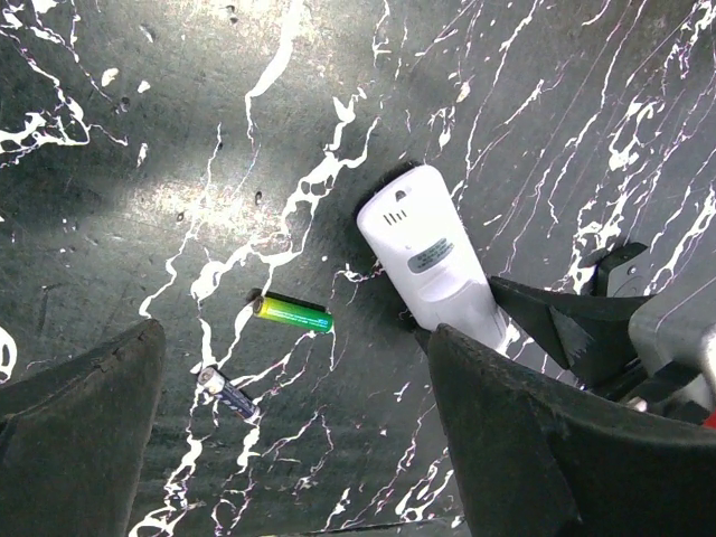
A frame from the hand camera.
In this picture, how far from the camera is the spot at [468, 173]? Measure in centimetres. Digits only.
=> 25.8
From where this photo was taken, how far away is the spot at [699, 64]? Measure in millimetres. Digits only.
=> 303
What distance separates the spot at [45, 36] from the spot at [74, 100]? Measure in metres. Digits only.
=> 0.021
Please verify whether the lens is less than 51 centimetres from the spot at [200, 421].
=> Yep
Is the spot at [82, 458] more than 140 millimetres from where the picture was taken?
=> Nope
